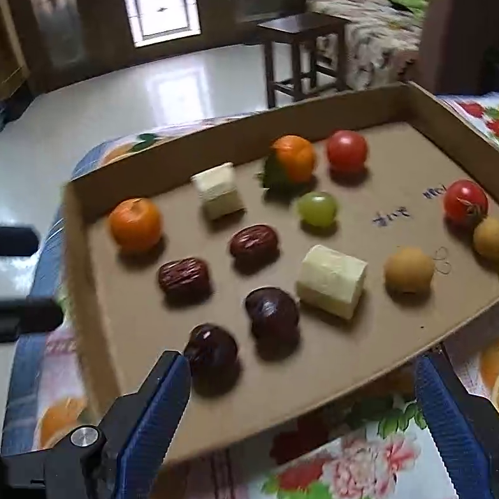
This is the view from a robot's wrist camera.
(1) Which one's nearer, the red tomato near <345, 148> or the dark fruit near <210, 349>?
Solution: The dark fruit
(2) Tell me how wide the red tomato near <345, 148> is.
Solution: About 2.9 centimeters
